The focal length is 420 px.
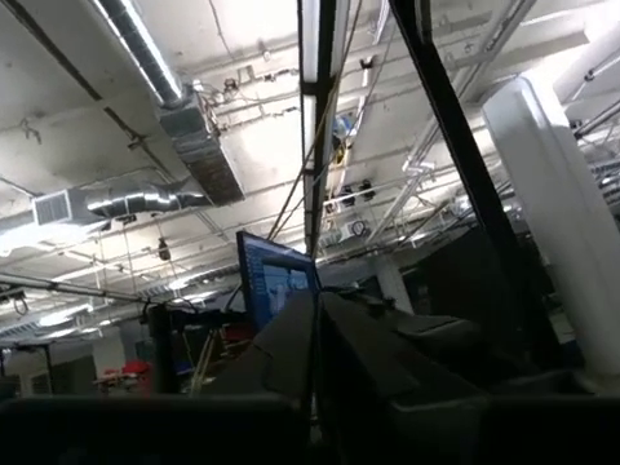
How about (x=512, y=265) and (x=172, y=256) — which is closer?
(x=512, y=265)

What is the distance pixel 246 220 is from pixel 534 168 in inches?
119.53

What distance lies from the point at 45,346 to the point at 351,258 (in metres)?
3.660

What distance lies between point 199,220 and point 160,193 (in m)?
1.234

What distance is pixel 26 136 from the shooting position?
9.063 feet

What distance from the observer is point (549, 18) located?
326.7 cm

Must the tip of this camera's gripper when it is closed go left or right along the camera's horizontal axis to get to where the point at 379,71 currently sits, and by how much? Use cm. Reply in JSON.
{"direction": "right", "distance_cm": 49.6}

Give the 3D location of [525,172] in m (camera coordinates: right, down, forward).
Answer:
(1.743, -0.489, 3.545)

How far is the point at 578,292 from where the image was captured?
3388 millimetres

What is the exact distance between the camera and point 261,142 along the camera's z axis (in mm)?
3607

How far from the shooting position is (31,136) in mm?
2777

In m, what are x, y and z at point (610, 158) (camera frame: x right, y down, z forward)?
(3.303, -0.819, 4.862)

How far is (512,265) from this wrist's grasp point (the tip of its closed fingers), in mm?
656

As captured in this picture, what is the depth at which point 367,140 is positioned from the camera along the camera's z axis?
404.1cm

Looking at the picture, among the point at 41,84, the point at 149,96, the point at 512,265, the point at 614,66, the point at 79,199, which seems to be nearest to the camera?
the point at 512,265

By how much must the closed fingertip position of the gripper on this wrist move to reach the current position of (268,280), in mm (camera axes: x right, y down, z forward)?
(-110, 103, 945)

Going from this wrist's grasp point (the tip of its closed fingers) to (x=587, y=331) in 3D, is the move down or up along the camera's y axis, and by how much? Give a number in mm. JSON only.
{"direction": "down", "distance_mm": 747}

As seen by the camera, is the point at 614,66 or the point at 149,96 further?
the point at 614,66

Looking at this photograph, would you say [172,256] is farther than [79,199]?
Yes

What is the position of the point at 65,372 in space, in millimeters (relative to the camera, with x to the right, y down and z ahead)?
(-2685, 1539, 4348)

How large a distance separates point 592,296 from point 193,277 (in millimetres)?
4073

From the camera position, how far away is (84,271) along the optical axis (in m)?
4.729

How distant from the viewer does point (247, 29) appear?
2500 millimetres

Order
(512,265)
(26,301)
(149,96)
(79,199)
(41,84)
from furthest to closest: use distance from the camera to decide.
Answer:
1. (26,301)
2. (79,199)
3. (149,96)
4. (41,84)
5. (512,265)

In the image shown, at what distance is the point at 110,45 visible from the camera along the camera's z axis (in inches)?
91.82

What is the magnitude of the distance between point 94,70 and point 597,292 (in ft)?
12.669

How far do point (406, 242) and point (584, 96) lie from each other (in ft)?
7.506
